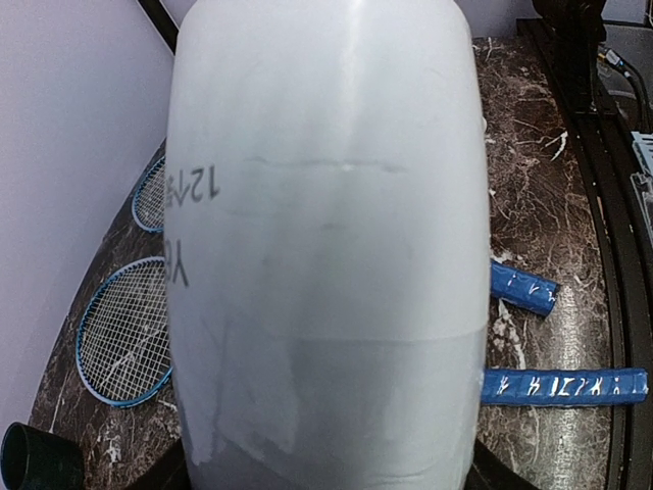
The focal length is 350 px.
1. How much extra distance from the camera does pixel (144, 110) have compared with pixel (560, 384)? Tell me briefly.
Close to 18.4 inches.
2. Does pixel (200, 390) appear deeper in the image than pixel (110, 230)? Write 1 for yes and 0 for no.
0
3. How much distance separates the camera from pixel (111, 50)? Tell me briefly.
Close to 21.9 inches.
4. hey which is further back, pixel (92, 118) or pixel (539, 151)
Tell me briefly.
Pixel (92, 118), it's more distant.
5. What's the length of the vector from pixel (111, 50) to pixel (200, 390)? Tell me briefly.
About 30.5 inches, straight-line.
6. Distance of pixel (560, 384) relative to pixel (144, 110)? Tell me briefly.
It's about 32.0 inches.
7. Between pixel (539, 151) and pixel (110, 230), how far is it? Tell me briefly.
approx 26.0 inches
